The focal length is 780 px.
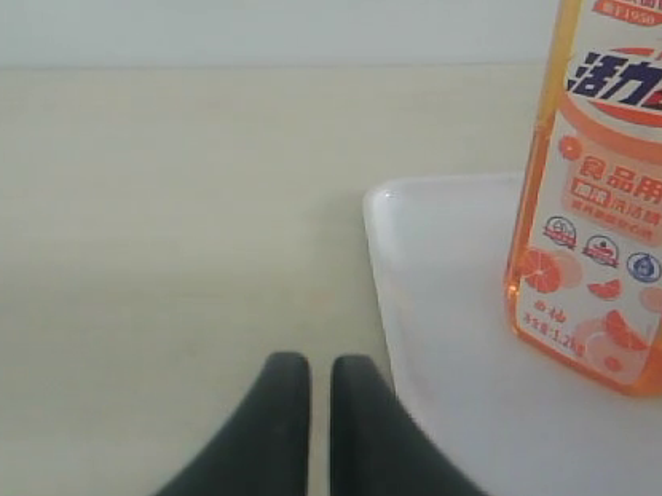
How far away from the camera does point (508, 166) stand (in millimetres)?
509

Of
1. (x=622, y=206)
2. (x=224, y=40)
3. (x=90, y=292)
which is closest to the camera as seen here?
(x=622, y=206)

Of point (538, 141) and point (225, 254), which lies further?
point (225, 254)

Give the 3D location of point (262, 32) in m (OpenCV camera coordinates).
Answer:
(-0.053, -0.165, 0.598)

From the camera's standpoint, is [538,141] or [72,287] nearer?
[538,141]

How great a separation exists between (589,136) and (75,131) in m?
0.376

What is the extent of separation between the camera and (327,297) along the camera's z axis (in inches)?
15.85

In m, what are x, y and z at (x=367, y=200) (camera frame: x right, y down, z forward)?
(0.021, -0.028, 0.457)

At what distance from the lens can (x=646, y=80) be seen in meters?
0.261

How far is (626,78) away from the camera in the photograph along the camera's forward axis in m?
0.265

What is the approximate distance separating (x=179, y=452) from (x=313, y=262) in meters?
0.138

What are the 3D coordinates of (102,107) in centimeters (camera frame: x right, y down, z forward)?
(-16.6, -10.2, 57.0)

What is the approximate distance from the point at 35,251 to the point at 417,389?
0.227 metres

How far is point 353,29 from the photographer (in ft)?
1.964

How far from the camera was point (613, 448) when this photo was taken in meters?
0.325

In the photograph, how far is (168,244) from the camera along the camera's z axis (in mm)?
440

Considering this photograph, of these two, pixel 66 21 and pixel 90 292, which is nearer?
pixel 90 292

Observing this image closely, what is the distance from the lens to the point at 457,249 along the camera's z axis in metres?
0.432

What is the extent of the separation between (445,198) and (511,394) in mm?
151

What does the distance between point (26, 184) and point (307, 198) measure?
0.576 ft

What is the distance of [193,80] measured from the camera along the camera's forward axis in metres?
0.606

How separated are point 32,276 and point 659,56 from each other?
1.049 feet

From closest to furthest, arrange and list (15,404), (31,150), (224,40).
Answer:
(15,404) < (31,150) < (224,40)
